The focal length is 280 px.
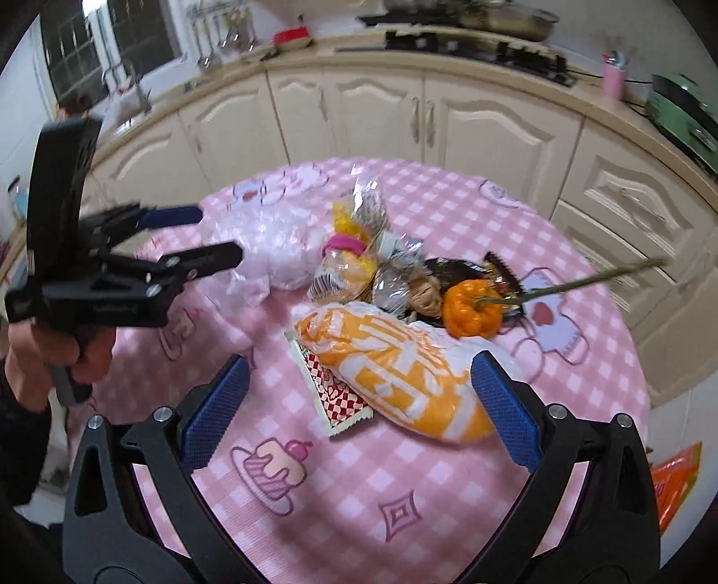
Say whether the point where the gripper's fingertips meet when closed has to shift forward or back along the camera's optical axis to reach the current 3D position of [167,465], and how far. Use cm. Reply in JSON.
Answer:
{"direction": "back", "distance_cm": 8.5}

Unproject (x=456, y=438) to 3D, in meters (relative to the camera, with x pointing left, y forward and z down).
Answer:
(-0.047, 0.114, 0.080)

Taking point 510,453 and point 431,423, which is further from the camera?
point 431,423

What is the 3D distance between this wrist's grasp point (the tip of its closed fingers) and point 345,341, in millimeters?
12

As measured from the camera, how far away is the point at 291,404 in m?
0.159

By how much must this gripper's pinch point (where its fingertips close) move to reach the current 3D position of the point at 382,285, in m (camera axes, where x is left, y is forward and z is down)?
(-0.012, 0.039, -0.031)

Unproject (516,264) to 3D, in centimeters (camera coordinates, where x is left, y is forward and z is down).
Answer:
(-13.0, 20.6, -1.0)

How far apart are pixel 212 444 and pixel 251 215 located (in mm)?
183

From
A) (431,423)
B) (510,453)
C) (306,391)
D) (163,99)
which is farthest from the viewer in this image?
(163,99)

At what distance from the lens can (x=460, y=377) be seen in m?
0.121

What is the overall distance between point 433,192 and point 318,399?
22.6 centimetres

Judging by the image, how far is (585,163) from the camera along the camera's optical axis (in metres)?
0.413

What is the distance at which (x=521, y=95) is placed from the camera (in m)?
0.430

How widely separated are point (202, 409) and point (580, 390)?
216mm

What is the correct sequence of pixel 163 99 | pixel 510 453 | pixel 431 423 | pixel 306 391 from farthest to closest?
1. pixel 163 99
2. pixel 306 391
3. pixel 431 423
4. pixel 510 453

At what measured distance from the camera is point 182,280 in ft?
0.421

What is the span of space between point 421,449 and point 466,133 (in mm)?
699

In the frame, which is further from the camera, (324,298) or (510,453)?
(324,298)

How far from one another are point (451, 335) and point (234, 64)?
1.898 m

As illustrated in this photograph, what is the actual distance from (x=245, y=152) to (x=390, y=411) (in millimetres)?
1327

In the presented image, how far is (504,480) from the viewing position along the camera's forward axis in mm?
113

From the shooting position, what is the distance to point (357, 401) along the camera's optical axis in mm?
144

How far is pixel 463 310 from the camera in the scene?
16.4 centimetres

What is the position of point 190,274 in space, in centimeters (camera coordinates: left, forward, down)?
(9.4, 13.2, -0.1)

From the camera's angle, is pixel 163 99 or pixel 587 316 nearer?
pixel 587 316

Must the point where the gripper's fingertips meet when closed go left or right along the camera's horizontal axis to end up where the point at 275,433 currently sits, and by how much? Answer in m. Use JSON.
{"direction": "left", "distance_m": 0.055}

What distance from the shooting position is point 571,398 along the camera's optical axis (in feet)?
0.436
